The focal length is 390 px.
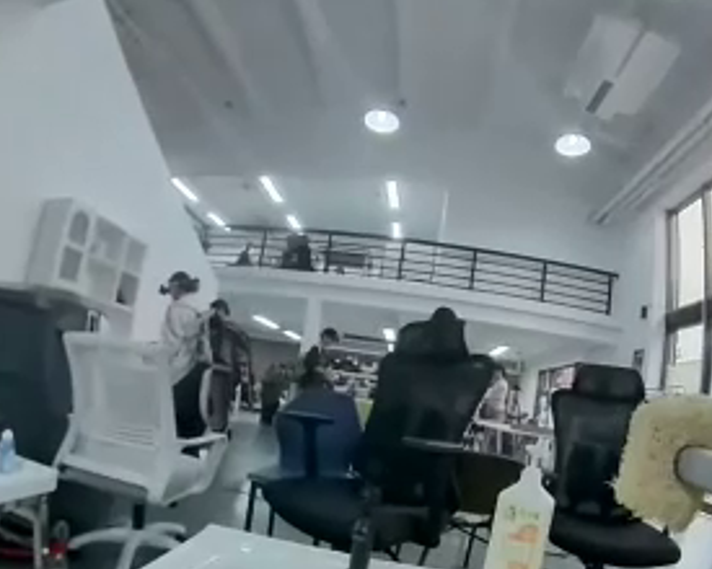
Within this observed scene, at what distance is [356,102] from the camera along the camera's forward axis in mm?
5913

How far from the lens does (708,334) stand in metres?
3.888

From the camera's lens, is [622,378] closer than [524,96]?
Yes

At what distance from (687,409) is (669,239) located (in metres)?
6.765

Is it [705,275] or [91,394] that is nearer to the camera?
[91,394]

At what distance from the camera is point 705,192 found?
448.0 centimetres

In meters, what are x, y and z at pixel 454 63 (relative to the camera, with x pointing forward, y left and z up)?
(5.105, -1.254, 2.994)

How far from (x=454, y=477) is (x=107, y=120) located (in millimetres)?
3734

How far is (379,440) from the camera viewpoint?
1.436m

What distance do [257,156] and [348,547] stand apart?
651.1 cm

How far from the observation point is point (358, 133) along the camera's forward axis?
626.7 centimetres

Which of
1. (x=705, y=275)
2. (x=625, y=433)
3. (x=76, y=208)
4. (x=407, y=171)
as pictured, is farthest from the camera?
(x=407, y=171)

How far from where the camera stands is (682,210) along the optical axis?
16.574 feet

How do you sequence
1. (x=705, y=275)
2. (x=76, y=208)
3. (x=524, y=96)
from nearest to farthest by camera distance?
(x=76, y=208) < (x=705, y=275) < (x=524, y=96)

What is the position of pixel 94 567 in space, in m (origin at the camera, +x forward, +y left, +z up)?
(1.076, 1.037, -1.013)

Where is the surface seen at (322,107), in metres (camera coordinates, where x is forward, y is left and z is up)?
(6.009, 0.505, 2.701)

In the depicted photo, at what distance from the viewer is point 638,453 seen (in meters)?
0.218

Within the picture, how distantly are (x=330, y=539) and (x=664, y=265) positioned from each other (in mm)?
6360

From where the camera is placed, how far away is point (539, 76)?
4.835m

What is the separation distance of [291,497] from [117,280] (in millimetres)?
2962

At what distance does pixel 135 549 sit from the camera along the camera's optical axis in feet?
3.774

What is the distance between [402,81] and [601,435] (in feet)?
17.557

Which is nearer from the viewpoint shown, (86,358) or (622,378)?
(86,358)
